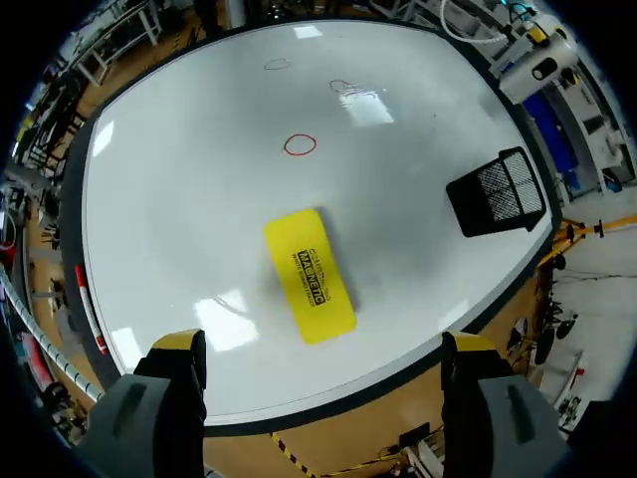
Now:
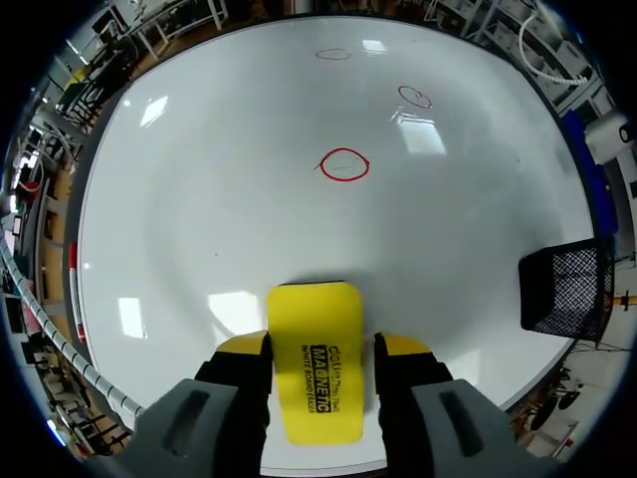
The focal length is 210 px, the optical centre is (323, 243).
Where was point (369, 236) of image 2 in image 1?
[325, 186]
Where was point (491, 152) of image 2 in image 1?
[410, 114]
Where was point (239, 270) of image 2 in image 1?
[242, 227]
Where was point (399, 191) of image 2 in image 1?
[339, 155]
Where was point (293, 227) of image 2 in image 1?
[274, 191]
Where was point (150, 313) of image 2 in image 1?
[174, 287]
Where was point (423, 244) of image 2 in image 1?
[362, 185]
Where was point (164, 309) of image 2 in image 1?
[187, 278]
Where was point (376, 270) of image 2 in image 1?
[334, 206]
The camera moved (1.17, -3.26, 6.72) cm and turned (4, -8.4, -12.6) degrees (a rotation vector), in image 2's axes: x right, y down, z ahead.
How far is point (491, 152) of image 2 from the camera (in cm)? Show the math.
Match in image 1: (410, 114)
Lens distortion: too large to triangulate
Estimated depth ≈ 14.7 cm
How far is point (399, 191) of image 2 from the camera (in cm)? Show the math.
Match in image 1: (339, 155)
Lens distortion: too large to triangulate
Estimated depth ≈ 13.9 cm
